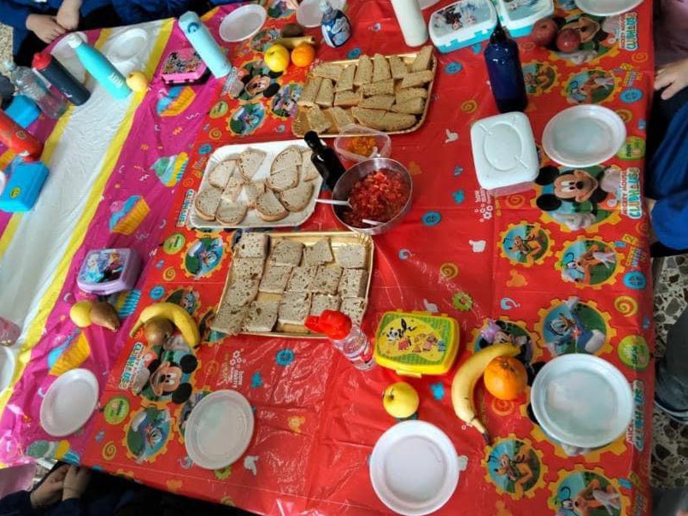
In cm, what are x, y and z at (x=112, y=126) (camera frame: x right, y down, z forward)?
(-84, -48, 184)

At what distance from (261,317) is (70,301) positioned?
68 centimetres

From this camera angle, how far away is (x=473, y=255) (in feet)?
3.68

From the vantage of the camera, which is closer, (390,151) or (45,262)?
(390,151)

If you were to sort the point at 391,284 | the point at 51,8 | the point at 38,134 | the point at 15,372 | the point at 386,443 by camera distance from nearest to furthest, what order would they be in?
1. the point at 386,443
2. the point at 391,284
3. the point at 15,372
4. the point at 38,134
5. the point at 51,8

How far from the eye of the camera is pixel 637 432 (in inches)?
33.7

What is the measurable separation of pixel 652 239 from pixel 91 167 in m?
1.74

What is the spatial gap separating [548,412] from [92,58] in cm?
179

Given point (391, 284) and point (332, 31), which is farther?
point (332, 31)

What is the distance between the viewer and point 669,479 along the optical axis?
1384mm

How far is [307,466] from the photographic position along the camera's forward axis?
101 centimetres

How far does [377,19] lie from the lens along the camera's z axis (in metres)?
1.60

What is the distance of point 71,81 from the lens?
1910 mm

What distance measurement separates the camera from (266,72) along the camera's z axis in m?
1.66

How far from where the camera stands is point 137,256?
148 centimetres

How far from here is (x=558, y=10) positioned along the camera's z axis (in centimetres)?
137

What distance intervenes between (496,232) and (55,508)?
122 cm

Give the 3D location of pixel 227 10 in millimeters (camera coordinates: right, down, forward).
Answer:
(-435, -926, 1921)

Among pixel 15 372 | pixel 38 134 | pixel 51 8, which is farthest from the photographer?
pixel 51 8

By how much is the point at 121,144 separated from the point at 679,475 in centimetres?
199

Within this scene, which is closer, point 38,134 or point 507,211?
point 507,211

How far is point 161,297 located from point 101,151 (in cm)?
75

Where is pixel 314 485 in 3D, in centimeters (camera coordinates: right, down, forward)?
(-6, 44, 99)
